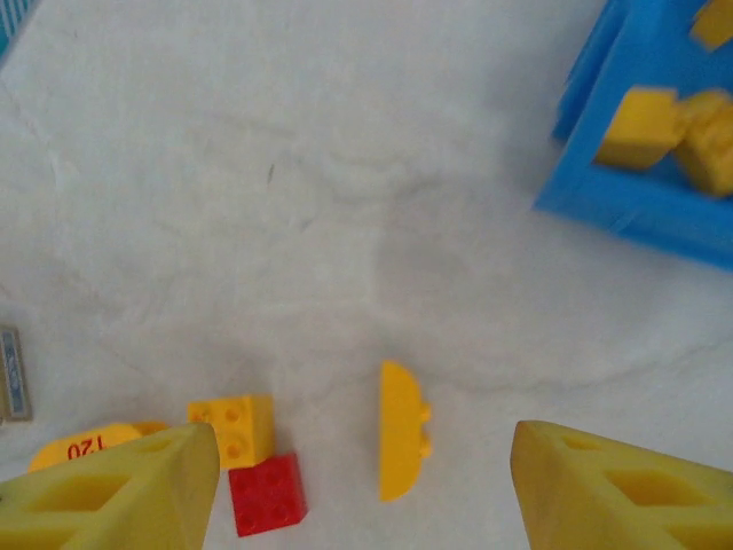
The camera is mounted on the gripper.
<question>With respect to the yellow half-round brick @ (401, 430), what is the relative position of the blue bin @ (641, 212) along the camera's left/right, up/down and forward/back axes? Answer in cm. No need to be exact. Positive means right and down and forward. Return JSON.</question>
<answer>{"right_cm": 11, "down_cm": -10, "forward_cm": 0}</answer>
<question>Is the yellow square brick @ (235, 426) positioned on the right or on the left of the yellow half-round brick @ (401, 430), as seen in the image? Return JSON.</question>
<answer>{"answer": "left"}</answer>
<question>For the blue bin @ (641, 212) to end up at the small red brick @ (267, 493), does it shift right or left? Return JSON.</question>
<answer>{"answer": "left"}</answer>
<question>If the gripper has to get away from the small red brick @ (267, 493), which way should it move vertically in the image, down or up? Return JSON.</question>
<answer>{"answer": "up"}</answer>
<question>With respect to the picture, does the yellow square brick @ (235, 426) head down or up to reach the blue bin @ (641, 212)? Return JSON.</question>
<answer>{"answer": "up"}</answer>
